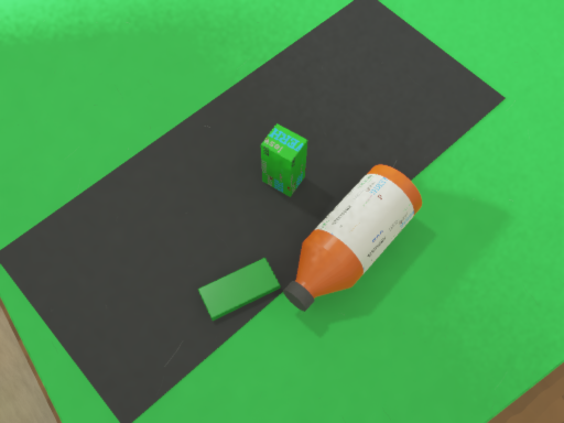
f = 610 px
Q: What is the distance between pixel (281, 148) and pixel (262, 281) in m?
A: 0.140
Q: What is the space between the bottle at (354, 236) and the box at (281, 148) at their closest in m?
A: 0.056
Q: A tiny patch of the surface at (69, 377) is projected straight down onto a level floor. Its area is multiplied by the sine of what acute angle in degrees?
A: 90
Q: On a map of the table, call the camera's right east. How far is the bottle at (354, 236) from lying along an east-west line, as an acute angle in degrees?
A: 49
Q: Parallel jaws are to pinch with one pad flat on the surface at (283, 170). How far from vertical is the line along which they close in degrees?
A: 90
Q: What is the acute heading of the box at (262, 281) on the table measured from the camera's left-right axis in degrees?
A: 27
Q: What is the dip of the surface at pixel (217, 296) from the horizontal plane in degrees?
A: 0
